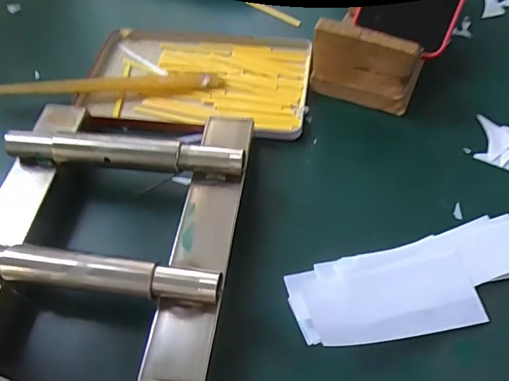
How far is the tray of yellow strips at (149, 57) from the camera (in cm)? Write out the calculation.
Edges: (87, 76), (307, 92)
Real span ≈ 20.6 cm
Span in pixels = √((307 - 87)² + (92 - 76)²) = 221 px
Focal length ≈ 440 px
Distance = focal length × real span / span in pixels = 440 × 20.6 / 221 = 41.0 cm
